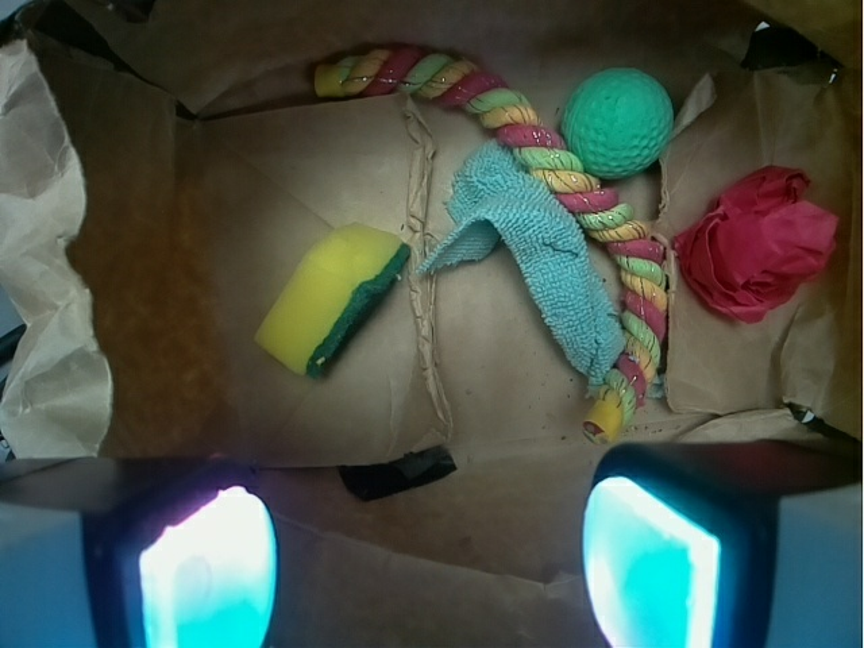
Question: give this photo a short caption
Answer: odds and ends on brown paper

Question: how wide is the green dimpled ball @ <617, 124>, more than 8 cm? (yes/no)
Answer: No.

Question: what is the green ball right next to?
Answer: it's next to the multicolored twisted rope-like thing.

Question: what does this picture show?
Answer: a gripper's view of a few colorful items, including a sponge, a cloth, a twisted rope-like piece, a ball and a crumpled red thing, lying on creased brown paper.

